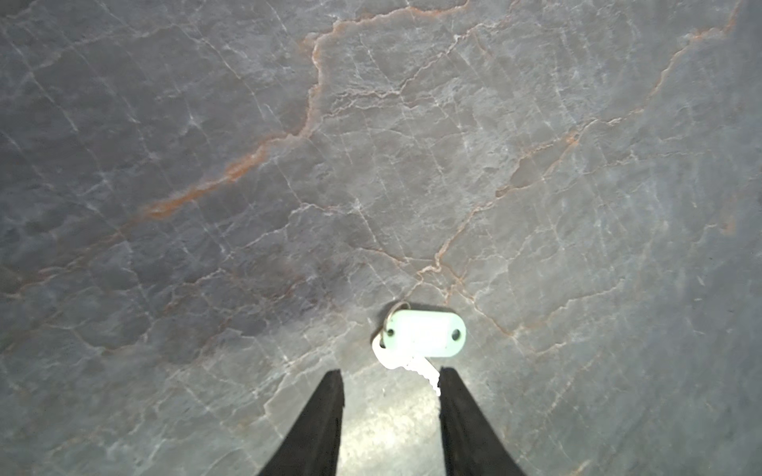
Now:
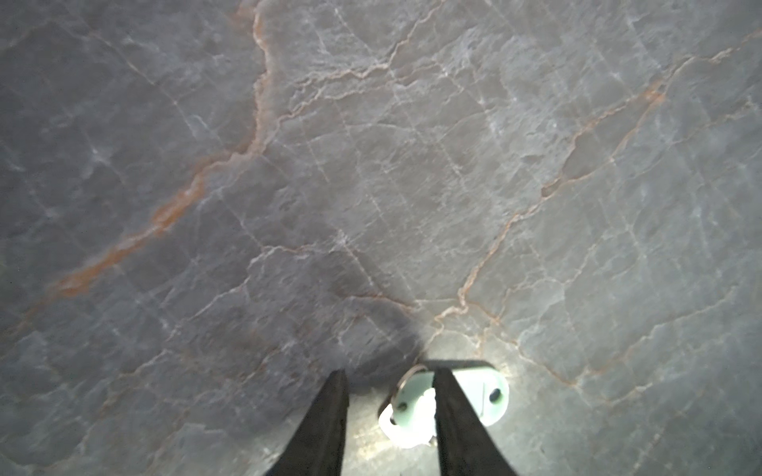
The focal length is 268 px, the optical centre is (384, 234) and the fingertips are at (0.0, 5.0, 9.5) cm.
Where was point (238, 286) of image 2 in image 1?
[280, 229]
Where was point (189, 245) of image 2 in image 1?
[248, 194]
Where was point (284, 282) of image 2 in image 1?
[313, 230]
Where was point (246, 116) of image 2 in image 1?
[300, 110]
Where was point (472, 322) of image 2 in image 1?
[443, 279]
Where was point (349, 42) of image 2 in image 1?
[375, 73]
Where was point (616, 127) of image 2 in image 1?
[546, 157]
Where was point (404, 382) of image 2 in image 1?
[392, 313]
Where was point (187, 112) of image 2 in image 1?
[260, 101]
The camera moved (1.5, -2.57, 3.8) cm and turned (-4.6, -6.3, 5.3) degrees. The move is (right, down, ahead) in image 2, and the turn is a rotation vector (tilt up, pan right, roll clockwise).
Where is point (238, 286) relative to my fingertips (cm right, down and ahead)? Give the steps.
In image 1: (280, 229)
Lens distortion: small
Without the rotation = (280, 229) rotated by (4.6, 6.3, -5.3) degrees = (311, 216)
Parallax in x = 311 - 238 = 73 px
Pixels from centre = 311 - 384 = -73 px
Depth = (focal length × move right - pixels from centre × move ahead) / parallax = (268 × 1.5 - (-73) × 3.8) / 73 = (402 - (-277.4)) / 73 = 679.4 / 73 = 9.3 cm
Right of the camera = (x - centre x) × depth / focal length = (238 - 384) × 9.3 / 268 = -5.1 cm
Down from the camera = (y - centre y) × depth / focal length = (286 - 234) × 9.3 / 268 = 1.8 cm
From the fingertips = (right, down, depth) - fingertips = (-5.1, 1.8, 9.3) - (0.0, 5.0, 9.5) = (-5.1, -3.2, -0.2) cm
If I closed now, would that point be between the fingertips? no
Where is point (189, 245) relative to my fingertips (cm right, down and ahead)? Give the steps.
In image 1: (248, 194)
Lens distortion: small
Without the rotation = (248, 194) rotated by (4.6, 6.3, -5.3) degrees = (278, 185)
Parallax in x = 278 - 189 = 89 px
Pixels from centre = 278 - 384 = -106 px
Depth = (focal length × move right - pixels from centre × move ahead) / parallax = (268 × 1.5 - (-106) × 3.8) / 89 = (402 - (-402.8)) / 89 = 804.8 / 89 = 9.0 cm
Right of the camera = (x - centre x) × depth / focal length = (189 - 384) × 9.0 / 268 = -6.5 cm
Down from the camera = (y - centre y) × depth / focal length = (245 - 234) × 9.0 / 268 = 0.4 cm
From the fingertips = (right, down, depth) - fingertips = (-6.5, 0.4, 9.0) - (0.0, 5.0, 9.5) = (-6.5, -4.6, -0.5) cm
If I closed now, would that point be between the fingertips? no
